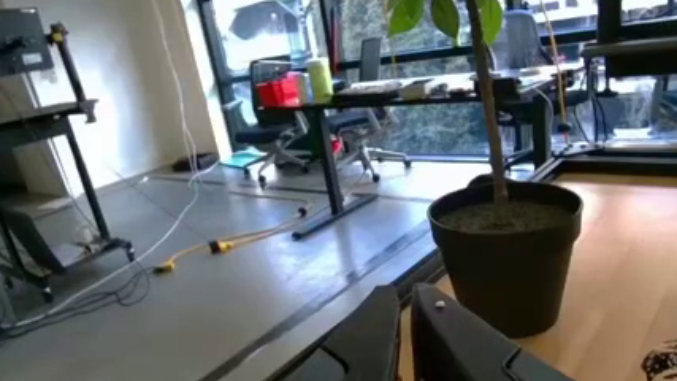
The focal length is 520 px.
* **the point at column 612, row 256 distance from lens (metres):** 0.47
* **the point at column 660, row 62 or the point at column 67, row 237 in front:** point at column 660, row 62
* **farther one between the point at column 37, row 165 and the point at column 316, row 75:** point at column 37, row 165
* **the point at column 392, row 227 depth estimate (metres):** 2.22
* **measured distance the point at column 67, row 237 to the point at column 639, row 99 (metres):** 2.79
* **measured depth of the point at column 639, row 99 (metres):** 2.10
